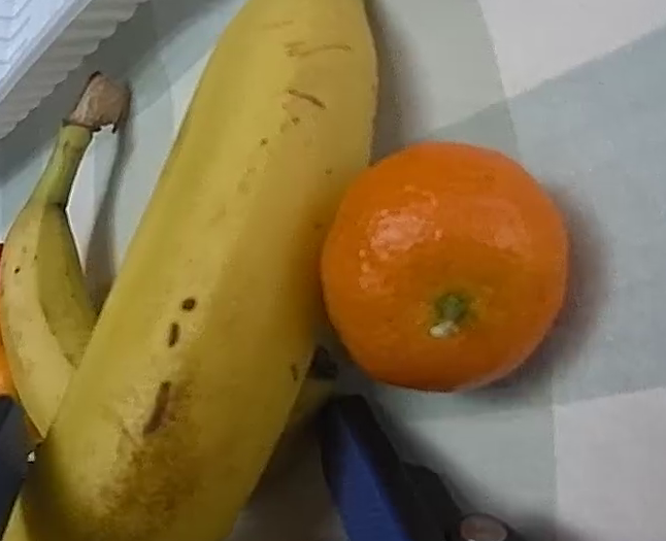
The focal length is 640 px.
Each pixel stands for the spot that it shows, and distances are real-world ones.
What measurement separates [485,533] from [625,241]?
4.5 centimetres

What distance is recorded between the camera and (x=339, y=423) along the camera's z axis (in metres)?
0.109

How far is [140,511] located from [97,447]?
1.3cm

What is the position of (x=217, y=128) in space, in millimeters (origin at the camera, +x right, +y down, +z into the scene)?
(-20, -25, 109)

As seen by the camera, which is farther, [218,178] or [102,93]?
[102,93]

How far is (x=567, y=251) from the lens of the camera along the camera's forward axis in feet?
0.295

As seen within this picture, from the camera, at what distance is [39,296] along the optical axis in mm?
168

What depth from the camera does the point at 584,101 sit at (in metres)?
0.093

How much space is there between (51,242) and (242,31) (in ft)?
0.324

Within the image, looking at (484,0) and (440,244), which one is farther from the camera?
(484,0)

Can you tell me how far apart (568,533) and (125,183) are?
163mm

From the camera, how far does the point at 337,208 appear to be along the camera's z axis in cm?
10.7

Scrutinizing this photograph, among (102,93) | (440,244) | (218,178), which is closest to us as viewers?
(440,244)

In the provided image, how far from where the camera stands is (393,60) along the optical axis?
121mm

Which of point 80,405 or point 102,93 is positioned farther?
point 102,93

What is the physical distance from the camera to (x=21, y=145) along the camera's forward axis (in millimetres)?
271

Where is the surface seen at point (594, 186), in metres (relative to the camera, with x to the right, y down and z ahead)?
(0.041, -0.012, 0.091)

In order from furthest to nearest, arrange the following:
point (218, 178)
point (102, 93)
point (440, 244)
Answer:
point (102, 93) > point (218, 178) > point (440, 244)

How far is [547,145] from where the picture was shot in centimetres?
9.8

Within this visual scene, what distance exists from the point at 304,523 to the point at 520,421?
0.055 meters

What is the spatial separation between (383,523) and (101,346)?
0.185ft

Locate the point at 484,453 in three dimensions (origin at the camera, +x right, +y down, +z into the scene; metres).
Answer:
(0.026, 0.030, 0.100)

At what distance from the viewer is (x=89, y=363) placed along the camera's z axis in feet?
0.342
